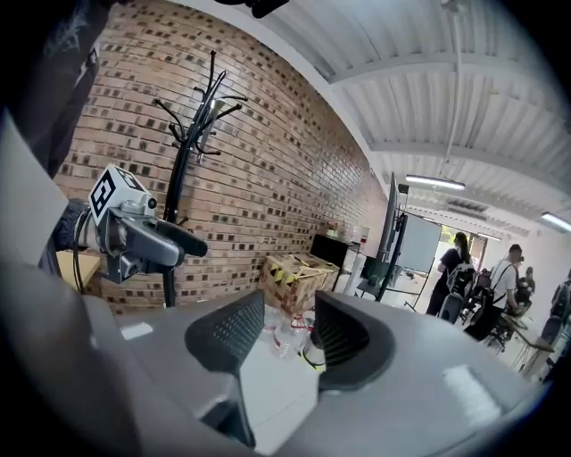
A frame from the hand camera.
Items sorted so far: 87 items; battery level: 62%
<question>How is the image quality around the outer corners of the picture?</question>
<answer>Dark and vignetted</answer>
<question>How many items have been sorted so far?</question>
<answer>87 items</answer>
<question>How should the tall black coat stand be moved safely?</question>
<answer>Grip it by its central pole and keep it upright so it doesn't tip over.</answer>
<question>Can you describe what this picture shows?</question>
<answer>A wide-angle view past two dark gripper fingers shows a room with a brick wall, a black coat stand, another robotic gripper on the left and several people on the right.</answer>
<question>Please report the distance between the lens and the rack @ (192,135). Round it.</question>
<answer>roughly 0.38m</answer>
<question>How far off is the box @ (299,276) from whoever took this picture? Round it.</question>
<answer>roughly 0.82m</answer>
<question>Are the camera and the point at (318,220) less than 0.7m apart? Yes or no?</question>
<answer>no</answer>
